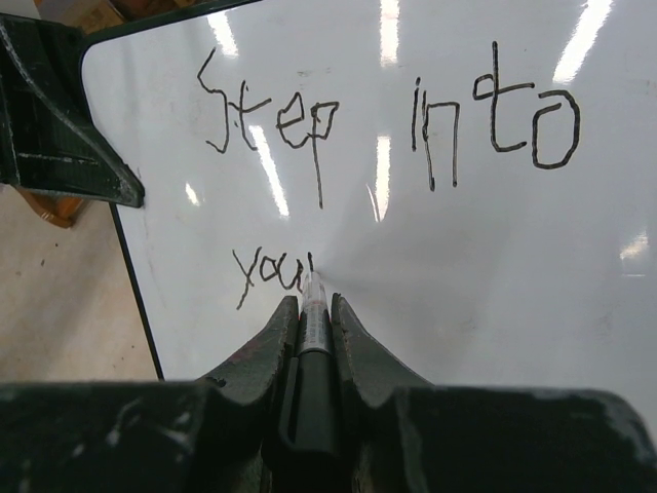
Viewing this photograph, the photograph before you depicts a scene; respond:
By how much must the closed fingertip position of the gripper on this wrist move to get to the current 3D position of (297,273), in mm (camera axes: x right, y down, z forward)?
(-14, -7, 81)

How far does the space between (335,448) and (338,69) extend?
0.17m

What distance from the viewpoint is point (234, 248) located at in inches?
9.53

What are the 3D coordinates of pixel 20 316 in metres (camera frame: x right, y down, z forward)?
(-0.379, 0.082, 0.488)

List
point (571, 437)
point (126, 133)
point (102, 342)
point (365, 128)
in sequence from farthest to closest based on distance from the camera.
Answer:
point (102, 342), point (126, 133), point (365, 128), point (571, 437)

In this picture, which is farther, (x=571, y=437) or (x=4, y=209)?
(x=4, y=209)

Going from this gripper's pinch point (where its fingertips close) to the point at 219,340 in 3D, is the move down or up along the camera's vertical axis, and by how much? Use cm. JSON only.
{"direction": "down", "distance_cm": 4.1}

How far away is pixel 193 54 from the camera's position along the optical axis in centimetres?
21.1

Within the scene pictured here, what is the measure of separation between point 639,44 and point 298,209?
0.16 m

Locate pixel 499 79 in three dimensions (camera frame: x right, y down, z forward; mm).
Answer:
(69, -69, 161)

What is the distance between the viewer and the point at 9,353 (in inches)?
18.63

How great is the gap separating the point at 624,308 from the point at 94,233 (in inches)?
20.52

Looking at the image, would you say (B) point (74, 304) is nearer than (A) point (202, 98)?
No

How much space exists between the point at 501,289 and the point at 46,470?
7.38 inches

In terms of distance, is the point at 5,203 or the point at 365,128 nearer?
the point at 365,128

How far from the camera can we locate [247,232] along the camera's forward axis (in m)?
0.23

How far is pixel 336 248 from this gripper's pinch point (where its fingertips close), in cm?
7.0

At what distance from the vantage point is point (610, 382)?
18.0 cm

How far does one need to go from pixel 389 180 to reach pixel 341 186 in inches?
0.99

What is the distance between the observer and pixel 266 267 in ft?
0.78

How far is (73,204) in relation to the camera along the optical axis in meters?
0.50

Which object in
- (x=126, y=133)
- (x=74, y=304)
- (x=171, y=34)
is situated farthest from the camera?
(x=74, y=304)

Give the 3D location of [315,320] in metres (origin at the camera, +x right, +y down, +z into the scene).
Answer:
(-0.004, 0.022, 0.127)

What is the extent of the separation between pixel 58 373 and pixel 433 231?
1.462 feet

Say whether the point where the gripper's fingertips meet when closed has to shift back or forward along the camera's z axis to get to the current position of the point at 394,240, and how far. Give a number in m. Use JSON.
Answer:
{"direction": "forward", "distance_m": 0.052}

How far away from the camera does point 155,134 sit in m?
0.24

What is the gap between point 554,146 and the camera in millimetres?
161
